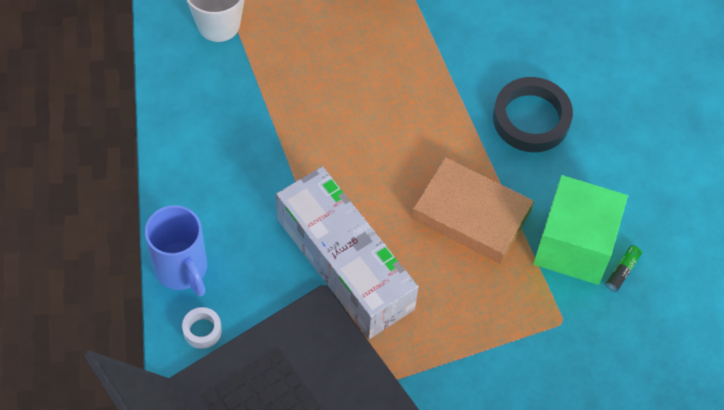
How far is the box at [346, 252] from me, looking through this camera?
~1.69 m
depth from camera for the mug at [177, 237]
~1.76 m
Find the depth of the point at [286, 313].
~1.72 m
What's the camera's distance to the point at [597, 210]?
~1.71 m
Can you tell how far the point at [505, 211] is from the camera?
~1.77 m
